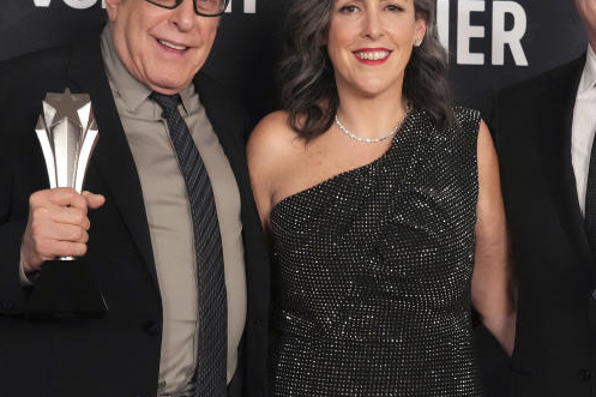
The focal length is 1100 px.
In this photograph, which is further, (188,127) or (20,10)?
(20,10)

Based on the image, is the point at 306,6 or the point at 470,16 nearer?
the point at 306,6

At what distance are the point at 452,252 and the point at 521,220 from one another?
0.49ft

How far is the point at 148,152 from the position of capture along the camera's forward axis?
2.11 metres

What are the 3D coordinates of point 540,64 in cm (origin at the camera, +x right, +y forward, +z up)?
(64, 287, 36)

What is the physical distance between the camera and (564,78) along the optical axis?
2248 mm

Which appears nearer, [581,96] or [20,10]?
[581,96]

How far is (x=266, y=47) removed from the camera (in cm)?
282

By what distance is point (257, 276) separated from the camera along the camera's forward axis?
2105 mm

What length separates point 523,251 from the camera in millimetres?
2110

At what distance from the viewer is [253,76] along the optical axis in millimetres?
2812

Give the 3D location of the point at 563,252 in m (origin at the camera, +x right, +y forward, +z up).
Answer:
(0.50, 2.04, -0.10)

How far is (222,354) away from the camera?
2068 millimetres

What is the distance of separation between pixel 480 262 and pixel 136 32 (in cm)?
84

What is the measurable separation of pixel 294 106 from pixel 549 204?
22.2 inches

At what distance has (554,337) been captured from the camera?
2.06 meters

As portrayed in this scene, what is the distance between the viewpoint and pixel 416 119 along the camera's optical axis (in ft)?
7.27

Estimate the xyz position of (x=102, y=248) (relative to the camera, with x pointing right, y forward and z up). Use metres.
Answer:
(-0.36, 2.03, -0.09)

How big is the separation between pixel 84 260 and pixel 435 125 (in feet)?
2.48

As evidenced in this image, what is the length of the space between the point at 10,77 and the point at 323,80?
63 cm

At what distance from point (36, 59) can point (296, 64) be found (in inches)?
20.4
